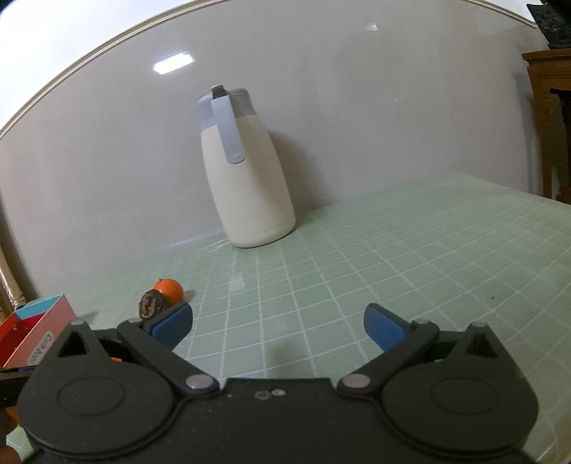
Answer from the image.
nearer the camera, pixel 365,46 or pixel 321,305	pixel 321,305
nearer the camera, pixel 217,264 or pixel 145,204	pixel 217,264
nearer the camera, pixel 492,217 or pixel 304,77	pixel 492,217
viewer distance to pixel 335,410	47 mm
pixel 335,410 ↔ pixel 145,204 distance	572 mm
